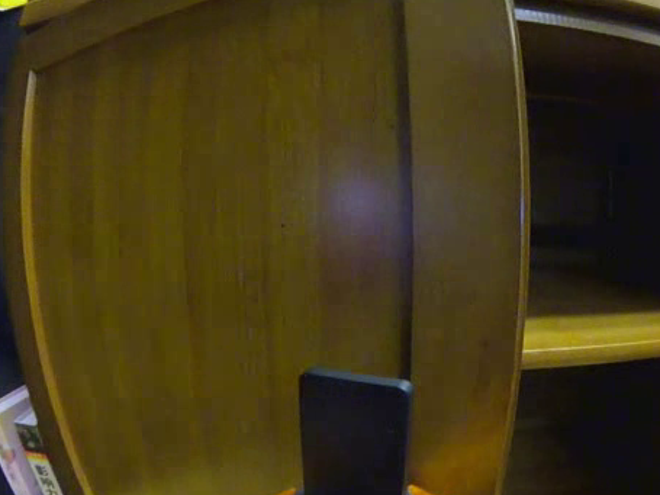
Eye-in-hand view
Point to a shelf.
Answer:
(641, 333)
depth from camera for pixel (401, 235)
(Unit: centimeters) Round it. Tell me briefly.
Answer:
It's roughly 15 cm from the lens.
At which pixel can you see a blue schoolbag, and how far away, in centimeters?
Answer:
This photo doesn't show any blue schoolbag.
